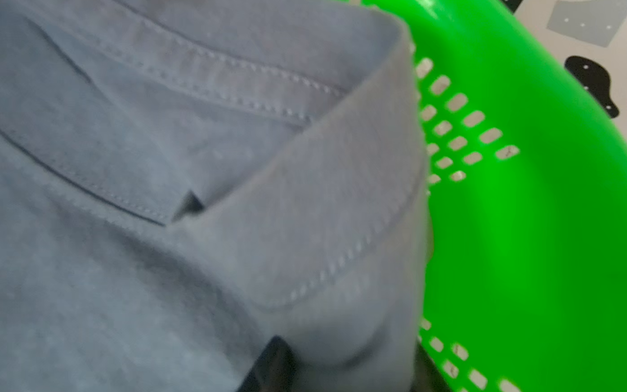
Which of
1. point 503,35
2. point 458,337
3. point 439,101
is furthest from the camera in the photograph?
point 458,337

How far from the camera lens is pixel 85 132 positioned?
95 millimetres

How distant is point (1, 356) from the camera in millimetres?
104

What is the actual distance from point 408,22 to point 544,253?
3.21 inches

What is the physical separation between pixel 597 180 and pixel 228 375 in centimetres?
12.9

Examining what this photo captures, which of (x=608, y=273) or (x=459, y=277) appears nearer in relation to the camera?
(x=608, y=273)

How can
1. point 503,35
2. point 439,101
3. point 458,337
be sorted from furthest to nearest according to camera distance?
point 458,337 > point 439,101 > point 503,35

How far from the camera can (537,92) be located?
0.076m

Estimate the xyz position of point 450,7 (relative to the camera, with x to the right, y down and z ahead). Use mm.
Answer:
(38, -49, 78)

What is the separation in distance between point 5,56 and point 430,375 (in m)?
0.141

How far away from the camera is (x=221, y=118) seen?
0.262 ft

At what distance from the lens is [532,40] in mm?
75

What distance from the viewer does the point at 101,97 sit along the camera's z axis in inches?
3.61

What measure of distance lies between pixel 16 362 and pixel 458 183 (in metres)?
0.155

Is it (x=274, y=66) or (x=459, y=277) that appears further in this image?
(x=459, y=277)

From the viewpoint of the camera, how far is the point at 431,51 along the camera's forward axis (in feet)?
0.286

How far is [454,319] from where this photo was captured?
0.126 metres

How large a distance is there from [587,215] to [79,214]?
15.3 centimetres

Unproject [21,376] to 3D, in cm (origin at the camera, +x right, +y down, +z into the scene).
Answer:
(-8.7, 5.0, 10.4)

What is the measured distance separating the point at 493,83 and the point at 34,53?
13.1cm

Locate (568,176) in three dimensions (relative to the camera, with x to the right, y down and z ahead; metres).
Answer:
(0.074, -0.005, 0.080)

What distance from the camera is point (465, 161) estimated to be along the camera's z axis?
0.105 meters

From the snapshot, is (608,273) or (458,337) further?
(458,337)
